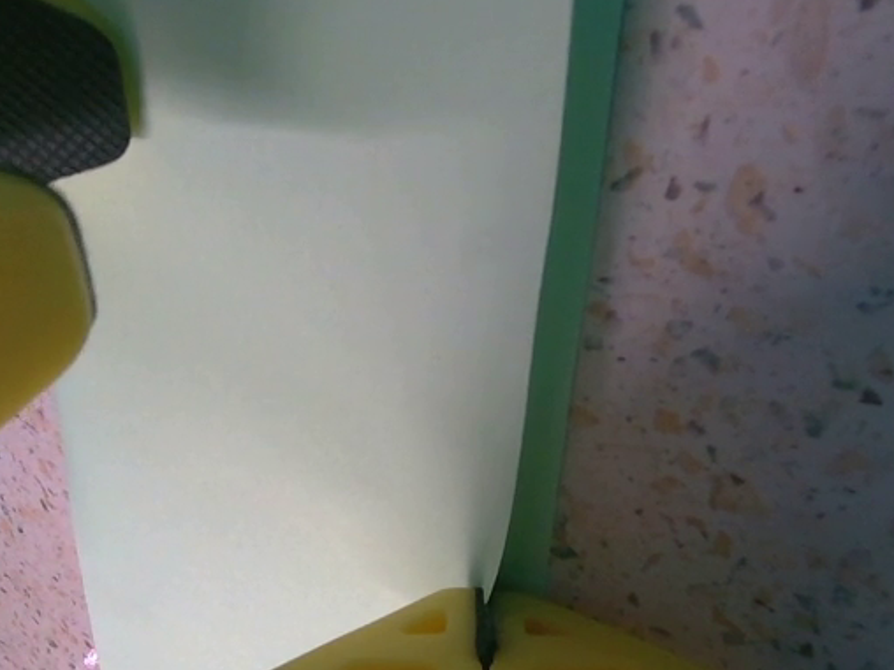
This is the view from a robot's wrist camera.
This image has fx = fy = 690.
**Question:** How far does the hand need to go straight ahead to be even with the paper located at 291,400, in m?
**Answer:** 0.015 m

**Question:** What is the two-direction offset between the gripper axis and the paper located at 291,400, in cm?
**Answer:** Left by 2.7 cm, then up by 2.7 cm

